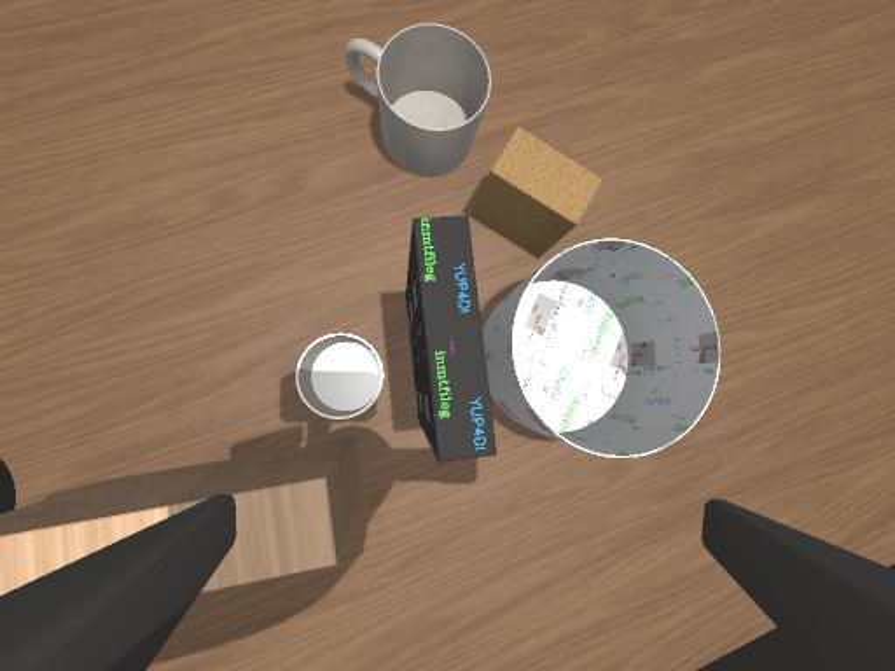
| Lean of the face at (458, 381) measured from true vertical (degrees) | 90 |
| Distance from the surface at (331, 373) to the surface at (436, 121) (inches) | 9.1 |
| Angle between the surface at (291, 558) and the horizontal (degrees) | 0 |
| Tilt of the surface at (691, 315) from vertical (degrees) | 0 |
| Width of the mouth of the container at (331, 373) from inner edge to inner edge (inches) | 2.2 |
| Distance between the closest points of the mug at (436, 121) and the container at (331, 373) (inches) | 5.8 |
